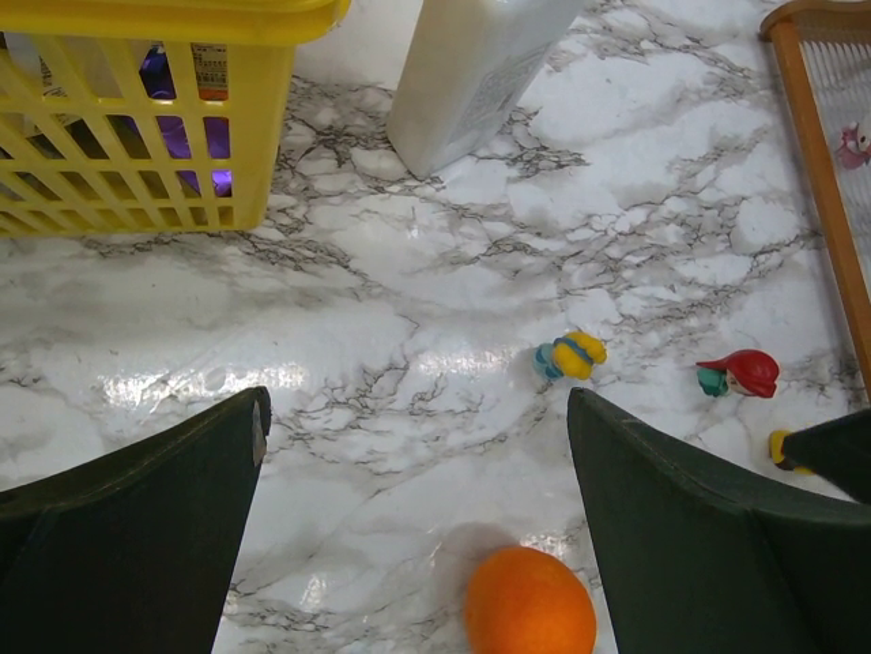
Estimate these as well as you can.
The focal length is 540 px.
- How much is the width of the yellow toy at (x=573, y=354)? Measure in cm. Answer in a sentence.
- The true width of the yellow toy at (x=573, y=354) is 2.8cm.
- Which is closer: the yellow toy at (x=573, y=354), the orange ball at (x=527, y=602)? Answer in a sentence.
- From the camera's viewpoint, the closer of the yellow toy at (x=573, y=354) and the orange ball at (x=527, y=602) is the orange ball.
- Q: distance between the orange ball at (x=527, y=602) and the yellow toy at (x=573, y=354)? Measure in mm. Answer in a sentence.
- The segment joining the orange ball at (x=527, y=602) and the yellow toy at (x=573, y=354) has a length of 144mm.
